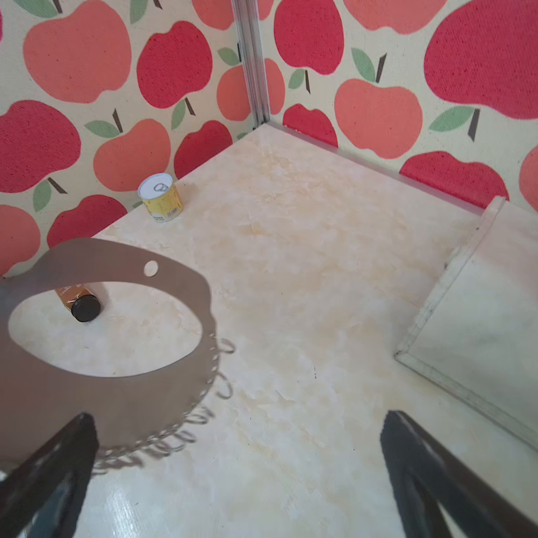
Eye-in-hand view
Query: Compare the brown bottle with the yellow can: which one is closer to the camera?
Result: the brown bottle
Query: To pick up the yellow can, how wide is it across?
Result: approximately 0.069 meters
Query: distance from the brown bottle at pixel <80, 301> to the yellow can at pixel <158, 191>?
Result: approximately 0.241 meters
